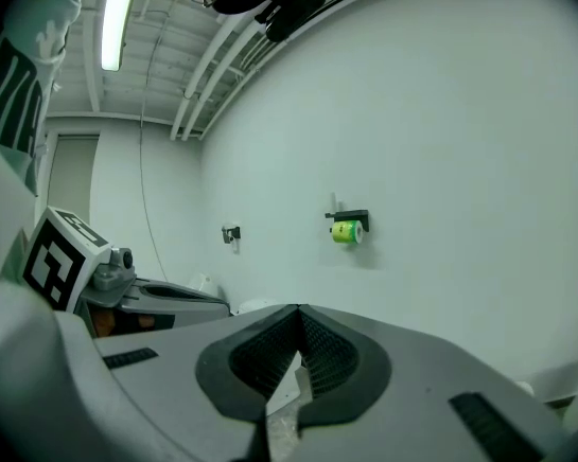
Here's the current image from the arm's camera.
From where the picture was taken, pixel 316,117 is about 0.76 m away.
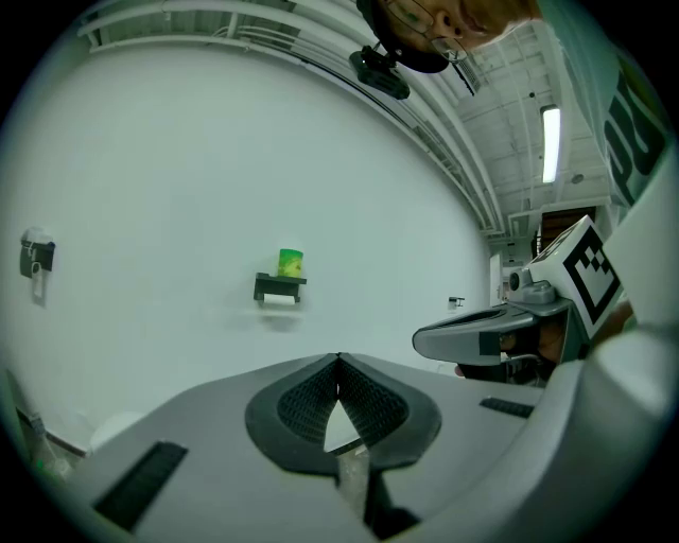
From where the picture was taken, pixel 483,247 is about 2.66 m away.
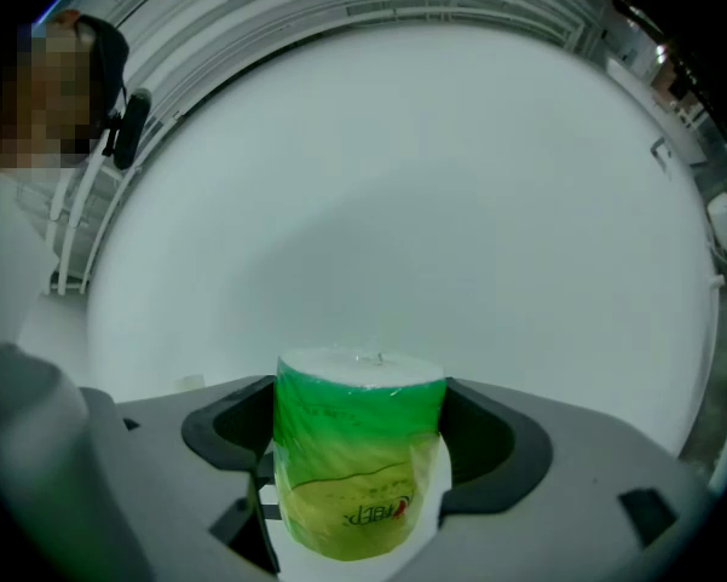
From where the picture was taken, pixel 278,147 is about 0.27 m away.
